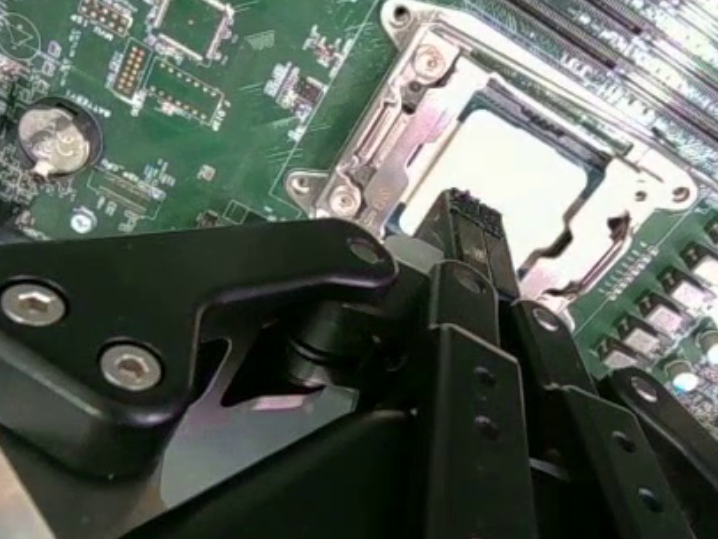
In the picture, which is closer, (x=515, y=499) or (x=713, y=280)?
(x=515, y=499)

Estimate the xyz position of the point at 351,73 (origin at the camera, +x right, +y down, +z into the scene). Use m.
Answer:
(-0.002, -0.052, 0.188)

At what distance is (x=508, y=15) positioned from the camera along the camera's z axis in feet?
0.572

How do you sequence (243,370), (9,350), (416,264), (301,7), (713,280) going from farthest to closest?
(713,280) > (301,7) > (416,264) > (243,370) > (9,350)

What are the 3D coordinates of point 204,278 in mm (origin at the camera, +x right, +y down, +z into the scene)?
(-20, 1, 92)

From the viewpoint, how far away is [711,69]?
0.175 metres

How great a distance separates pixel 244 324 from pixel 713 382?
192 mm

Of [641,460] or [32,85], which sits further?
[32,85]

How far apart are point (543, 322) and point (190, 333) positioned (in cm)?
6.9

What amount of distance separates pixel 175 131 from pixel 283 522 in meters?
0.155

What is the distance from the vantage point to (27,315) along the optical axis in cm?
7.4

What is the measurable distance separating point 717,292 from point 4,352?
0.650 ft

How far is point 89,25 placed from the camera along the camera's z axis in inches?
7.44

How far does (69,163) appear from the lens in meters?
0.205

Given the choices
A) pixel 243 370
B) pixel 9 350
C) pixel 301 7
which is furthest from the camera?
pixel 301 7

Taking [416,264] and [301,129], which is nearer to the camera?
[416,264]

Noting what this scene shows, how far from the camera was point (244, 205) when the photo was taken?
212 millimetres

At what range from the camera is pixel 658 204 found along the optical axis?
194 millimetres

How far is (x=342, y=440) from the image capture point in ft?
0.270

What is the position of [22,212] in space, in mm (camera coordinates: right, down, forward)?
(-104, -17, 222)

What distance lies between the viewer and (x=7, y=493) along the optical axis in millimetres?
72

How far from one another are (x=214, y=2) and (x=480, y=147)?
0.256ft

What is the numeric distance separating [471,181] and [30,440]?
0.141m
